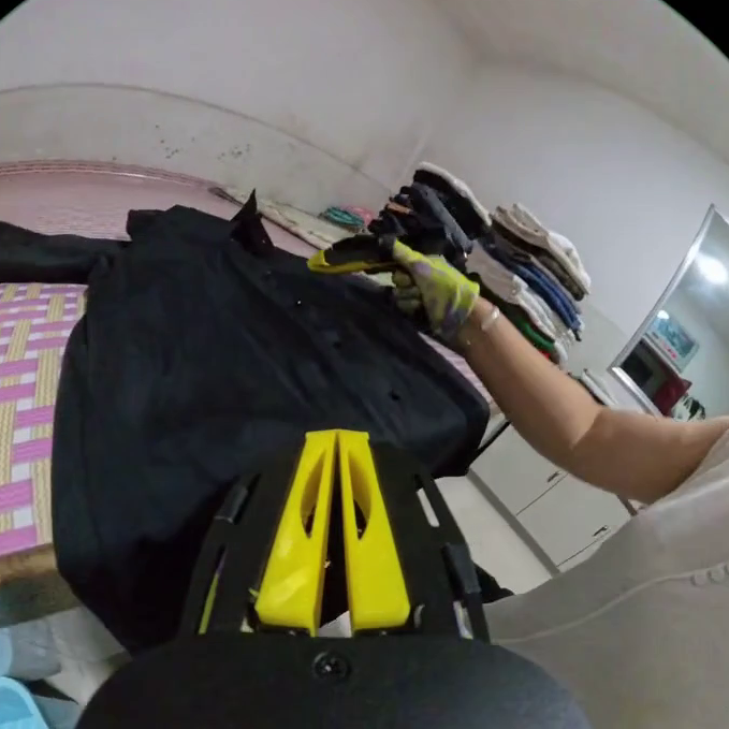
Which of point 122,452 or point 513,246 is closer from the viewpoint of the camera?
point 122,452

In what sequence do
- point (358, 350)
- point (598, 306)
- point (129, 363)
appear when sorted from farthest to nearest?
point (598, 306), point (358, 350), point (129, 363)

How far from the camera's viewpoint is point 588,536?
1173 mm

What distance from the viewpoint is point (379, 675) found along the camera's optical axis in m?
0.034

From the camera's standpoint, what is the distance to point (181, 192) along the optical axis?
1.016 meters

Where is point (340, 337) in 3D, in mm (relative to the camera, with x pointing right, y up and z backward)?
(-26, 30, -336)

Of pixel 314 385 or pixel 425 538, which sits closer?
pixel 425 538

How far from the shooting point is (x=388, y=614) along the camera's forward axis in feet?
0.166

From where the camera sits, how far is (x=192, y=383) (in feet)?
0.567

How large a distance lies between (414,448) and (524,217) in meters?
0.722

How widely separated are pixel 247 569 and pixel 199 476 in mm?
85

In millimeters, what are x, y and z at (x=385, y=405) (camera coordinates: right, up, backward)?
(20, -36, -273)

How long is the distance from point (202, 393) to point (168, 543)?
0.314ft

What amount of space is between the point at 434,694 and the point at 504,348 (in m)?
0.337

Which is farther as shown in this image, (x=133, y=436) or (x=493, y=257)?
(x=493, y=257)

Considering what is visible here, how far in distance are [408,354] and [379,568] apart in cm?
34.3

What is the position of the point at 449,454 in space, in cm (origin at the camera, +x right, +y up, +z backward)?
(10.8, -10.9, -36.0)

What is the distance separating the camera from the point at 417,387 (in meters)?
0.338

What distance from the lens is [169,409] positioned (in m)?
0.147

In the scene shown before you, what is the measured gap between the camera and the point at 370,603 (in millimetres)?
53

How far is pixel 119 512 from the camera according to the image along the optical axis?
90mm

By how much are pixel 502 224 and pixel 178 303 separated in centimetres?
77.6

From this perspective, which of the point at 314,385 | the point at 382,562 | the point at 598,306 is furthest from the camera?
the point at 598,306
